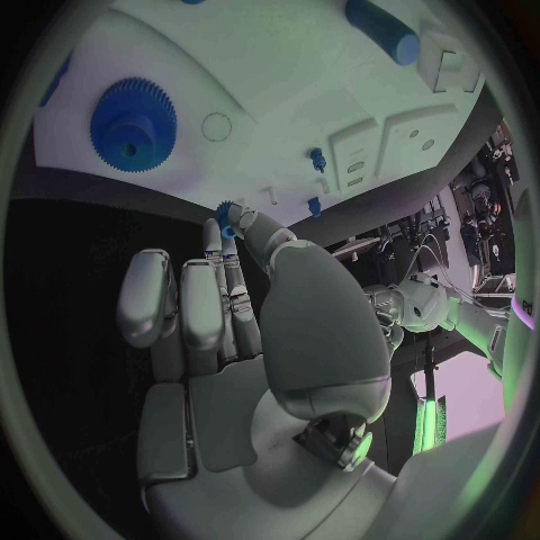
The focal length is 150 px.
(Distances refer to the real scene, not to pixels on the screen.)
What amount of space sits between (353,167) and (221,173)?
0.520ft

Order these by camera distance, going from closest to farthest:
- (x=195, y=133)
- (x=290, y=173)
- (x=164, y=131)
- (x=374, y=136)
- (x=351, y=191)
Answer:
(x=164, y=131)
(x=195, y=133)
(x=374, y=136)
(x=290, y=173)
(x=351, y=191)

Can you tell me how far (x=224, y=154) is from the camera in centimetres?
11.8

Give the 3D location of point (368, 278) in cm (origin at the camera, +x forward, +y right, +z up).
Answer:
(206.9, 162.4, -10.5)

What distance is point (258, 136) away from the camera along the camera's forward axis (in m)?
0.109

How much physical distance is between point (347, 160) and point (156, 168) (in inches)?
7.70

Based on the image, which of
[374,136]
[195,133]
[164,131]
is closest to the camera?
[164,131]

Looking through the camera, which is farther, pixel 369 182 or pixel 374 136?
pixel 369 182

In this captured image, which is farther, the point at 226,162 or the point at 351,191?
the point at 351,191

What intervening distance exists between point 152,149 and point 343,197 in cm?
28.5

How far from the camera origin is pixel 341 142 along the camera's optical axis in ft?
0.384

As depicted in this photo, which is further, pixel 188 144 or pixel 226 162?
pixel 226 162

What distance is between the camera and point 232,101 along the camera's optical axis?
0.076m

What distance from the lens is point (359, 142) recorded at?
0.116 meters

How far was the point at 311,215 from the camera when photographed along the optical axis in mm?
296

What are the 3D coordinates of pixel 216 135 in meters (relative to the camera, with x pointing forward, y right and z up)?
(0.097, -0.038, 0.084)

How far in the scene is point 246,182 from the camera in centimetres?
16.3

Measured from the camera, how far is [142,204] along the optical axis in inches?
5.47

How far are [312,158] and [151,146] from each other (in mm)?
145

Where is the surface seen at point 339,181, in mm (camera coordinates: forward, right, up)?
(186, 104, 100)

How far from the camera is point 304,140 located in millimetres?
121

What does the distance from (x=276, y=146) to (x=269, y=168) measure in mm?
27

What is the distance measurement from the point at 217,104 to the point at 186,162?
54 millimetres
